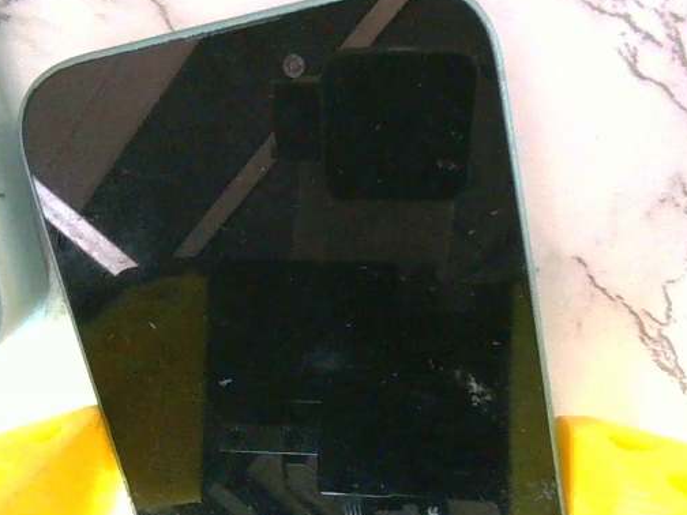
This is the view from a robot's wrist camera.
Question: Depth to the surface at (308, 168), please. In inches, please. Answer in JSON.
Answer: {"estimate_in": 3.1}

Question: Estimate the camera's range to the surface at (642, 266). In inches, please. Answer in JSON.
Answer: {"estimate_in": 3.5}

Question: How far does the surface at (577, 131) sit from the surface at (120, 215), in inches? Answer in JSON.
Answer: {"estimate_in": 2.9}

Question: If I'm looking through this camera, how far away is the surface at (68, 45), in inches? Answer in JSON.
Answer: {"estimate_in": 3.3}

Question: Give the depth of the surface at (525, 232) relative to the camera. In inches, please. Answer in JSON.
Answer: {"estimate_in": 3.2}

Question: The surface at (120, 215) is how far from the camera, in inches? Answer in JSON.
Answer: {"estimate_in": 3.2}

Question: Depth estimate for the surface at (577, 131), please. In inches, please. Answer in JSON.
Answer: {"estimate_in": 3.3}

